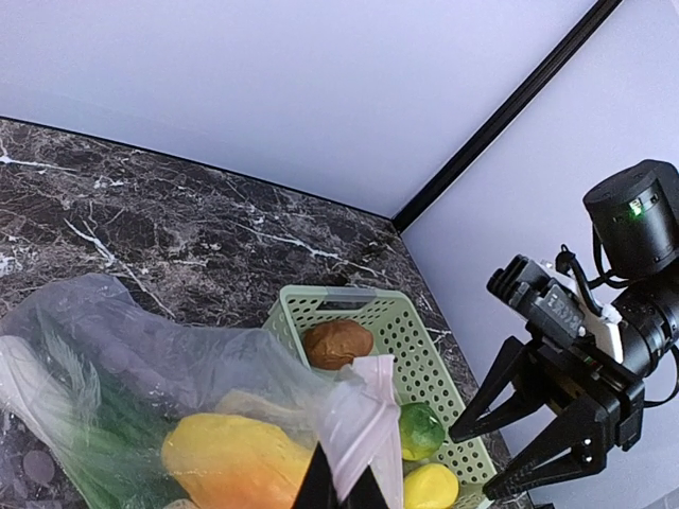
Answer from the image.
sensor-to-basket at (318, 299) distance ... 15.3 inches
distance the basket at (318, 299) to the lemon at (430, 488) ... 9.5 inches
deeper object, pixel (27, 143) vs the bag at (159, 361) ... Pixel (27, 143)
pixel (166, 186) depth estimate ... 18.3 inches
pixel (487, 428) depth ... 8.5 inches
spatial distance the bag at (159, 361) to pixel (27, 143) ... 13.6 inches
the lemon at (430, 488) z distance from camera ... 12.8 inches
